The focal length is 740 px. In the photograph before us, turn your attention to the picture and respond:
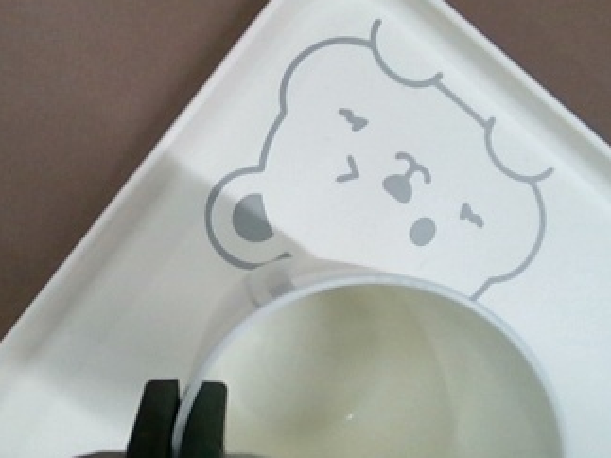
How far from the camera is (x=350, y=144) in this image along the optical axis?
236 mm

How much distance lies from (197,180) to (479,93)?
0.317 feet

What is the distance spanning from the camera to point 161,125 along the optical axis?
22.5 cm

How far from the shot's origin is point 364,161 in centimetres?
23.8

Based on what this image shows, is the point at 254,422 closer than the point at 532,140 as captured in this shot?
Yes

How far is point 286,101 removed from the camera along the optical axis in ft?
0.753

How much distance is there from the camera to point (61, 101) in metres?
0.217

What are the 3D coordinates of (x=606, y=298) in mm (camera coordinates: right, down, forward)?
(101, 23, 262)

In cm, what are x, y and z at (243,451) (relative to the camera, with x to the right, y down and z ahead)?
(-1.8, 6.3, 21.2)

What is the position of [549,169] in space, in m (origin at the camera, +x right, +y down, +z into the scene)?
(0.081, -0.020, 0.253)

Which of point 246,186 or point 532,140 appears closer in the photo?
point 246,186

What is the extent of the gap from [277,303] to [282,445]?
0.081 m

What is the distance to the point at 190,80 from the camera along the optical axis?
22.5 cm

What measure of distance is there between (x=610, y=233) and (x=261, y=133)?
125 millimetres

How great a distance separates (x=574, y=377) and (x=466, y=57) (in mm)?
114

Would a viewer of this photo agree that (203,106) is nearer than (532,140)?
Yes

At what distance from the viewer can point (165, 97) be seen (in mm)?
224

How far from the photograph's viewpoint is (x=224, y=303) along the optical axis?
222mm

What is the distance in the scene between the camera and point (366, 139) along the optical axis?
237 millimetres

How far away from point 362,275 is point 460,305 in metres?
0.022

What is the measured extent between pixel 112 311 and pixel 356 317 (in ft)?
0.241
